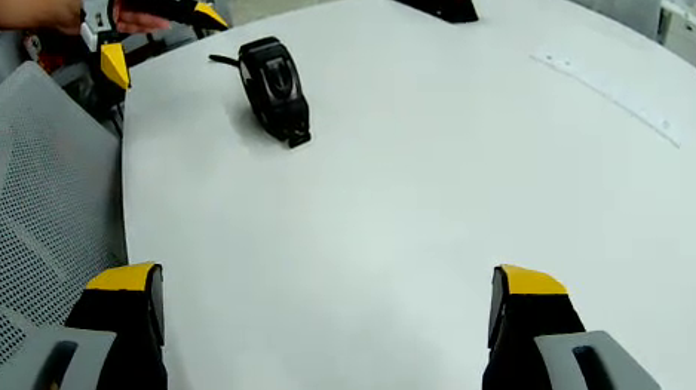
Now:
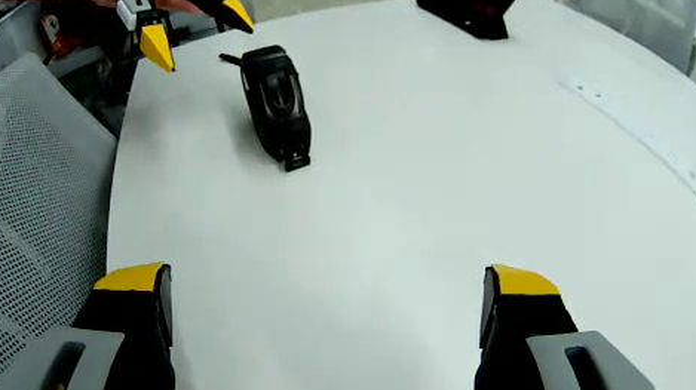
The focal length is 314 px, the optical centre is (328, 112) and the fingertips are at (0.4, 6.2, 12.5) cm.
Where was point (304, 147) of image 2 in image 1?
[305, 125]
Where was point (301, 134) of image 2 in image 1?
[301, 113]
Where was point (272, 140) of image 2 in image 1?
[274, 121]
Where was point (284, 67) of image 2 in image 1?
[280, 54]
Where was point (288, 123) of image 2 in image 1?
[288, 104]
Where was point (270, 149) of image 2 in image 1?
[273, 129]
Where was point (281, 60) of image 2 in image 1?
[276, 48]
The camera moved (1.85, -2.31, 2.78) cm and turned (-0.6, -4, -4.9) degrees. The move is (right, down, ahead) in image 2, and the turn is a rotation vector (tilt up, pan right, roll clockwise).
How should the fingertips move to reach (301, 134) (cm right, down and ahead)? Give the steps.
Match in image 1: (301, 113)
Lens distortion: small
Corrected for the turn = (301, 113) rotated by (0.6, 4, 4.9) degrees = (323, 108)
Disparity in y = 108 - 134 = -26 px
Pixels from centre = 108 - 112 = -4 px
Depth = (focal length · move down - pixels from centre · move ahead) / disparity = (314 · (-2.31) - (-4) · 2.78) / (-26) = (-725.34 - (-11.12)) / (-26) = -714.22 / (-26) = 27.5 cm
Right of the camera = (x - centre x) · depth / focal length = (301 - 328) · 27.5 / 314 = -2.4 cm
Down from the camera = (y - centre y) · depth / focal length = (134 - 112) · 27.5 / 314 = 1.9 cm
From the fingertips = (right, down, depth) - fingertips = (-2.4, 1.9, 27.5) - (0.4, 6.2, 12.5) = (-2.8, -4.3, 15.0) cm
If I closed now, would that point be between the fingertips? no
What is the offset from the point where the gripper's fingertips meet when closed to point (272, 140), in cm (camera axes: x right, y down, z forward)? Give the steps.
Match in image 1: (274, 121)
Lens distortion: small
Corrected for the turn = (274, 121) rotated by (0.6, 4, 4.9) degrees = (296, 114)
Disparity in y = 114 - 140 = -26 px
Pixels from centre = 114 - 112 = 2 px
Depth = (focal length · move down - pixels from centre · move ahead) / disparity = (314 · (-2.31) - 2 · 2.78) / (-26) = (-725.34 - 5.56) / (-26) = -730.9 / (-26) = 28.1 cm
Right of the camera = (x - centre x) · depth / focal length = (272 - 328) · 28.1 / 314 = -5.0 cm
Down from the camera = (y - centre y) · depth / focal length = (140 - 112) · 28.1 / 314 = 2.5 cm
From the fingertips = (right, down, depth) - fingertips = (-5.0, 2.5, 28.1) - (0.4, 6.2, 12.5) = (-5.4, -3.7, 15.6) cm
If I closed now, would that point be between the fingertips? no
